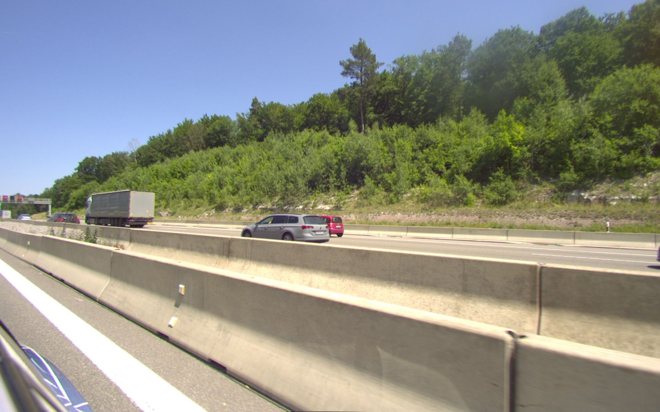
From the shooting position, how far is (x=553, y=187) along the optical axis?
90.5 ft

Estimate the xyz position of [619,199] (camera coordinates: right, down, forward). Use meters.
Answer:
(20.76, -0.34, 24.12)

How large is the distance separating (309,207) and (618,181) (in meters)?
29.6

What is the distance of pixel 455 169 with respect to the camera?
3470 centimetres

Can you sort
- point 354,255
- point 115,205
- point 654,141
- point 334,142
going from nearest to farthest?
1. point 354,255
2. point 654,141
3. point 115,205
4. point 334,142

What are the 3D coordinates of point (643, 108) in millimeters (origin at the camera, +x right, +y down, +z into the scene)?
(24078, -7105, 25911)

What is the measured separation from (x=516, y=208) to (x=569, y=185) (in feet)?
13.9

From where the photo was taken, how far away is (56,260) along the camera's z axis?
8227mm

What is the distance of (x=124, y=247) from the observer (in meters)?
11.8

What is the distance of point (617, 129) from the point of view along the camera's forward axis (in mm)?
27193

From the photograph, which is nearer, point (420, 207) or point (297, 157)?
point (420, 207)

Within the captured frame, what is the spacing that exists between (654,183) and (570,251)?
46.8 ft

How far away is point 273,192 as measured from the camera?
51.0 metres

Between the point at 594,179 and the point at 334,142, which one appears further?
the point at 334,142

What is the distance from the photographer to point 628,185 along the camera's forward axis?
24.6 meters

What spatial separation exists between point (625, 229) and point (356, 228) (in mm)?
19804

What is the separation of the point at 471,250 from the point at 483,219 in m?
13.0

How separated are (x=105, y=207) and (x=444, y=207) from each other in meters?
39.0

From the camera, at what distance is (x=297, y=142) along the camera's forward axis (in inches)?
2267

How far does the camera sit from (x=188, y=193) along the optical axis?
2719 inches

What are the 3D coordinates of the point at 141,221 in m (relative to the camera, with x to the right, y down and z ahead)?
(-18.91, 1.71, 35.34)

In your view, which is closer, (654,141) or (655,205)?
(655,205)

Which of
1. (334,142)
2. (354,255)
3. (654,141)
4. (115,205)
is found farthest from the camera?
(334,142)
